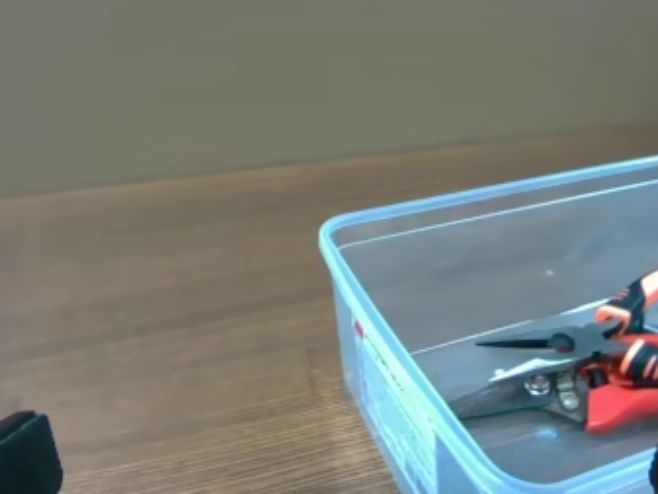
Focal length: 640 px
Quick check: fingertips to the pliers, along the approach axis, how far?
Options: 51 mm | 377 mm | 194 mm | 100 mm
194 mm

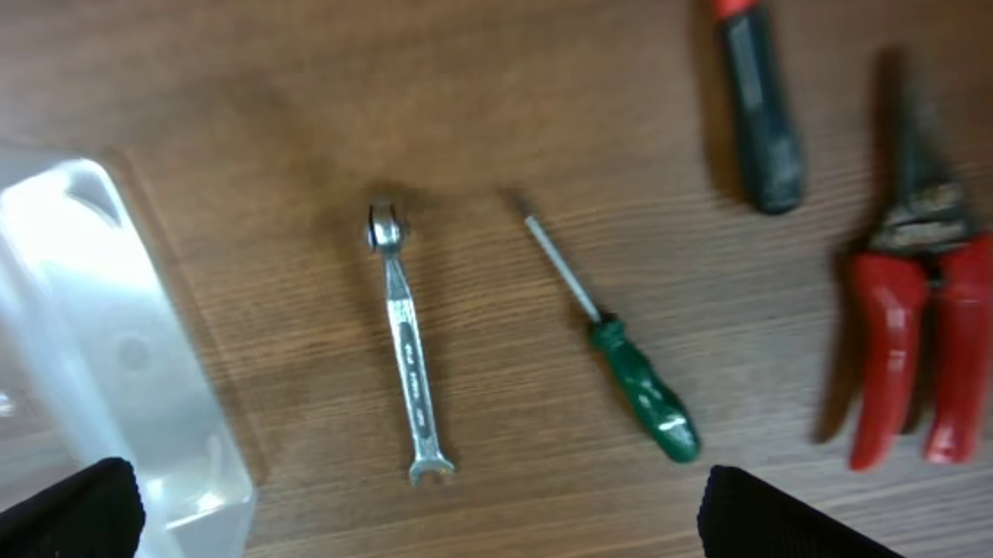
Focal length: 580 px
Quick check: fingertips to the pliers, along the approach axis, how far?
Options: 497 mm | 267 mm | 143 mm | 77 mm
143 mm

